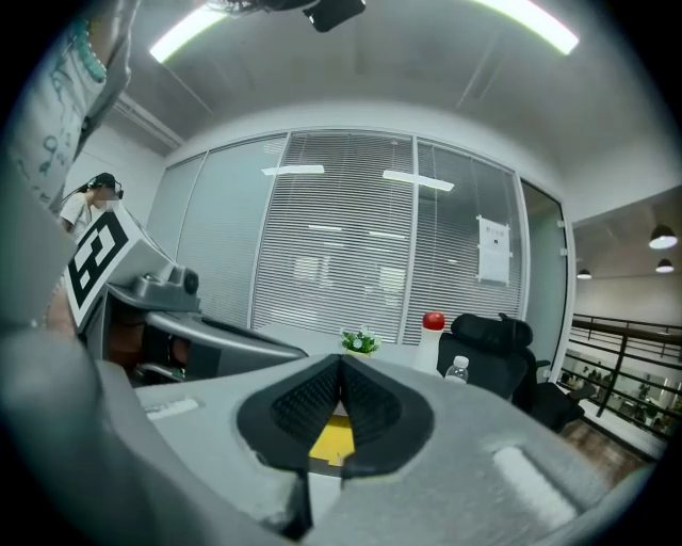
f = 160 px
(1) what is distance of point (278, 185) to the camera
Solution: roughly 119.5 cm
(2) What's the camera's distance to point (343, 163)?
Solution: roughly 115.3 cm
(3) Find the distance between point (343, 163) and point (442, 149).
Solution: roughly 90.0 cm
